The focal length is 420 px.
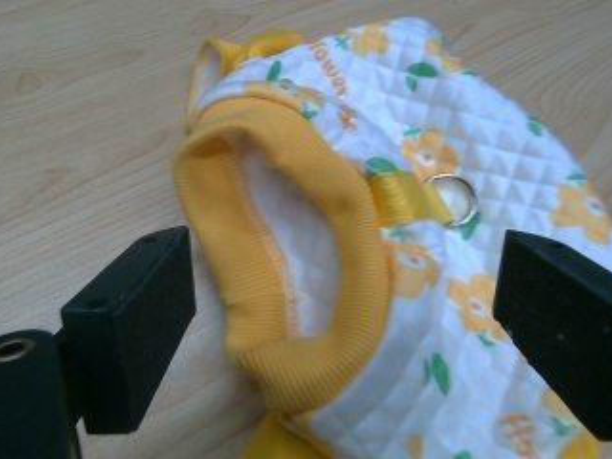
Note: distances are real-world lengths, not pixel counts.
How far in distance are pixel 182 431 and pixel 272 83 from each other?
0.128 m

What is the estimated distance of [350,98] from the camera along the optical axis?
7.43 inches

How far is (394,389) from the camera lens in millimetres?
119

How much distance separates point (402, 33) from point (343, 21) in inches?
2.87

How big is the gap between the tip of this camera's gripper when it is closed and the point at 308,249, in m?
0.036

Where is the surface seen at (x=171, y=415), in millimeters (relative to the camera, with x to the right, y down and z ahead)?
(-45, 63, 139)

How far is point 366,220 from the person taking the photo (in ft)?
0.465

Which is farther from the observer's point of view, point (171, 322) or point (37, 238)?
point (37, 238)

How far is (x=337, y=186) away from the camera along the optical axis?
0.142m

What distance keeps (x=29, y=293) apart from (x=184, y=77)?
0.417ft

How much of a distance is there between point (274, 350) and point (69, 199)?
114 millimetres

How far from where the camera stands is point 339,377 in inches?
4.53

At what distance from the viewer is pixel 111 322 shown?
0.064 m

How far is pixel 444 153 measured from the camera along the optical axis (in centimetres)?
18.5

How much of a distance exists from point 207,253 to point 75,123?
4.07 inches

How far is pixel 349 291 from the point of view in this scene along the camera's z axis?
131 millimetres

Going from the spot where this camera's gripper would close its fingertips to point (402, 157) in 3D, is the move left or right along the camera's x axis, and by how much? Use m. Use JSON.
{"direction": "right", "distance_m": 0.027}

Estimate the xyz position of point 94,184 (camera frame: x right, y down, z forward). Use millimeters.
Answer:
(-91, -19, 178)

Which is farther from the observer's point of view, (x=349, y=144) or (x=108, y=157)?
(x=108, y=157)

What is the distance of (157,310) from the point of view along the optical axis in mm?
79

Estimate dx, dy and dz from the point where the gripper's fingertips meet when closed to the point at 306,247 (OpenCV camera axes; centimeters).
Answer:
(-0.9, -0.1, 3.5)

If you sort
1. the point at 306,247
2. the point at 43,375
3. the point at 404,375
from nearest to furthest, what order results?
the point at 43,375 < the point at 404,375 < the point at 306,247

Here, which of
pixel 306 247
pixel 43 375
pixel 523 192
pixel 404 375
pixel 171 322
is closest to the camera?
pixel 43 375

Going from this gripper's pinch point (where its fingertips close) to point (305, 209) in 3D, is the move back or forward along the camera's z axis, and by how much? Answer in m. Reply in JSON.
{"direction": "forward", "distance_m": 0.036}

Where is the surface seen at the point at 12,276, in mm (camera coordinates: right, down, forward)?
(-110, 18, 154)

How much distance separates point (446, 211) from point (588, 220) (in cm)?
5.2
